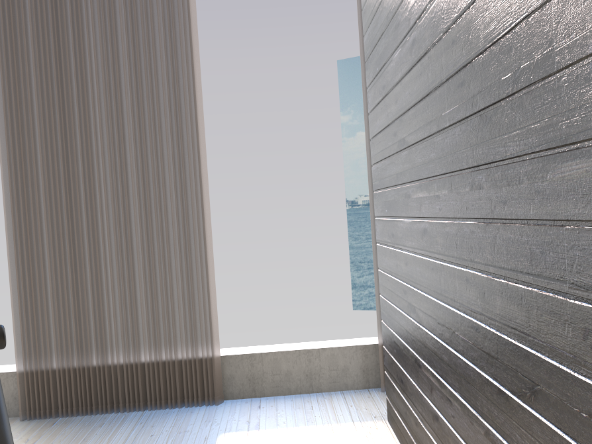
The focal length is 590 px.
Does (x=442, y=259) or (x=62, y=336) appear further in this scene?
(x=62, y=336)

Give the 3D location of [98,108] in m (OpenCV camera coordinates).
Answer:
(-1.10, -0.63, 3.27)

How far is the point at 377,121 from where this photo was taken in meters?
2.65

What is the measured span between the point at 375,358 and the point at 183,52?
207 cm

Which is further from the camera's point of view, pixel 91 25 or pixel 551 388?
pixel 91 25

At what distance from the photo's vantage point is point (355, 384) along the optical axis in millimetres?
3423

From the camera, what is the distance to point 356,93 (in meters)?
33.9

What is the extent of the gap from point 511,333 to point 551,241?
0.29 metres

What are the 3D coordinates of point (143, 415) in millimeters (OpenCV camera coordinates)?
(-841, 1065, 3235)

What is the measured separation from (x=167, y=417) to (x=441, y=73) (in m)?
2.39

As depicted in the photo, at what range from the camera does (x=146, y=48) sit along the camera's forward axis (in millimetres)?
3288

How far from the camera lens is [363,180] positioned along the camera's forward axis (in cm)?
3394

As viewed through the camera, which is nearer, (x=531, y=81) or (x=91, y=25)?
(x=531, y=81)

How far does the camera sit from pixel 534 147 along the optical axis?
3.58ft

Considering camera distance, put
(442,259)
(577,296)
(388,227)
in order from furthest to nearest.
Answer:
1. (388,227)
2. (442,259)
3. (577,296)

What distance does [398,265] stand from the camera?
2.38 m

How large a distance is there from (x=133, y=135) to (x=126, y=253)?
66 centimetres

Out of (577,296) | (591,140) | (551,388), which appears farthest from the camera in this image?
(551,388)

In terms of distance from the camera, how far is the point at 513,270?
4.02 ft

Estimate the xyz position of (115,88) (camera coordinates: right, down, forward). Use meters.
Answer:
(-1.00, -0.74, 3.28)

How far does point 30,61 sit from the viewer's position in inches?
129

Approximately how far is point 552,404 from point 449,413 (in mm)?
732

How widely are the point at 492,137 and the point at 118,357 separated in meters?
2.63
